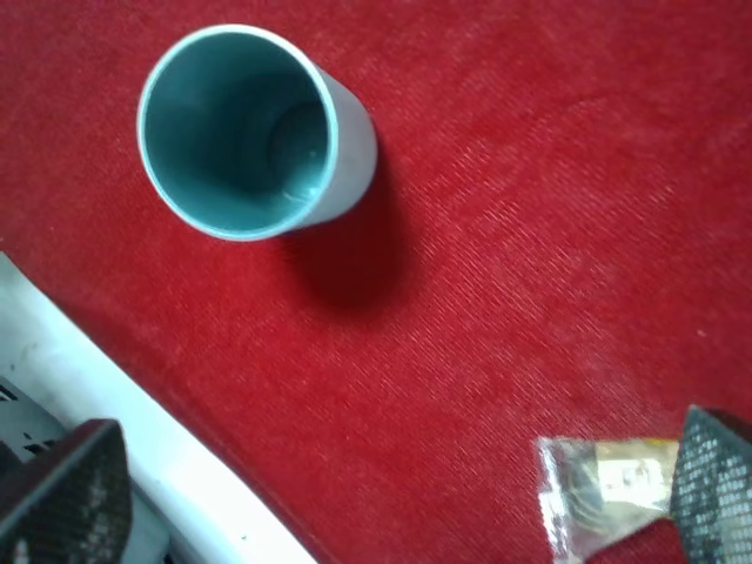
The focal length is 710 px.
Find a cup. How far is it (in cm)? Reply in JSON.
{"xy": [256, 147], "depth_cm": 34.8}
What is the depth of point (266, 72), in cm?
29.9
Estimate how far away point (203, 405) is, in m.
0.380
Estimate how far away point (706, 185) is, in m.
0.325
